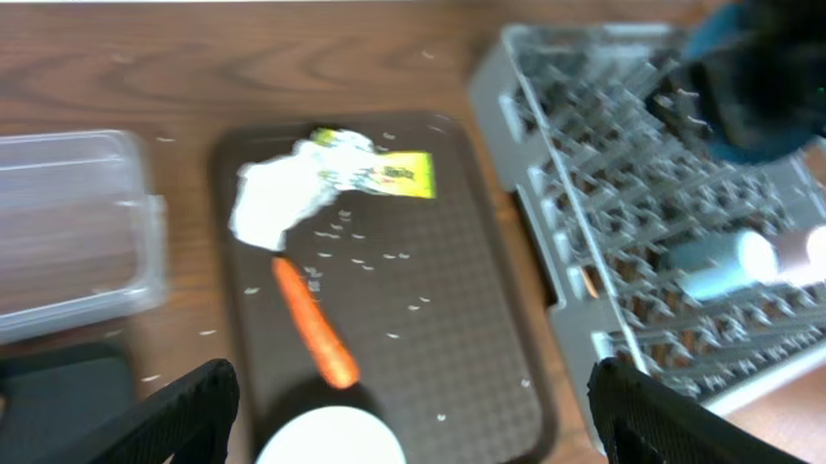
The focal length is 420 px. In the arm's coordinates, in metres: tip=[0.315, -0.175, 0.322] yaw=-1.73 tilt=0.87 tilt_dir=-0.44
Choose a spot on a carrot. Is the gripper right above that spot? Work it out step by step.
Carrot: pixel (333, 360)
Going straight down, the gripper lands at: (303, 391)
Error right in the image ~ 0.021 m
Error up in the image ~ 0.026 m
Image right, in the arm's axes = (cos(yaw), sin(yaw)) = (cos(-1.73), sin(-1.73)) = (-0.159, -0.987)
Image up, in the arm's axes = (-sin(yaw), cos(yaw)) = (0.987, -0.159)
Move = error right * image right + error up * image up = 0.021 * (-0.159, -0.987) + 0.026 * (0.987, -0.159) = (0.022, -0.025) m
Goal = tip + move = (0.315, -0.175) + (0.022, -0.025) = (0.337, -0.200) m
Length of the move = sqrt(0.022**2 + (-0.025)**2) = 0.033 m
Lined up (within 0.02 m)? 0.033 >= 0.02, so no
